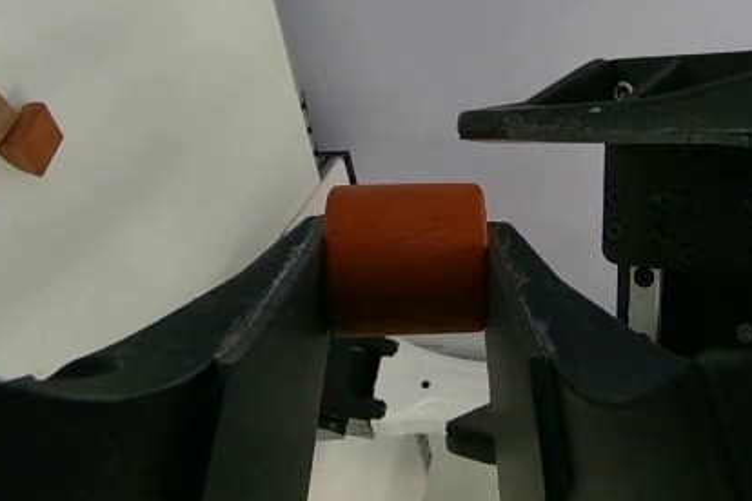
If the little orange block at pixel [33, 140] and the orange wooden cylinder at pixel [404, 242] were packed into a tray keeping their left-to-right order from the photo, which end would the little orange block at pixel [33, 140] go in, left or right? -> Left.
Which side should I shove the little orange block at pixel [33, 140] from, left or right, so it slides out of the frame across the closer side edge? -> Right.
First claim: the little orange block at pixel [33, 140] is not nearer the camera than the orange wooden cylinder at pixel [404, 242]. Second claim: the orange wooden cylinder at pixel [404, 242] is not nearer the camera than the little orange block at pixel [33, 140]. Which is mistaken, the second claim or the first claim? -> The second claim.
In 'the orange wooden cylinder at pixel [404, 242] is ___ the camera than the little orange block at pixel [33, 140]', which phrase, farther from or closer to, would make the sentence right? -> Closer to.
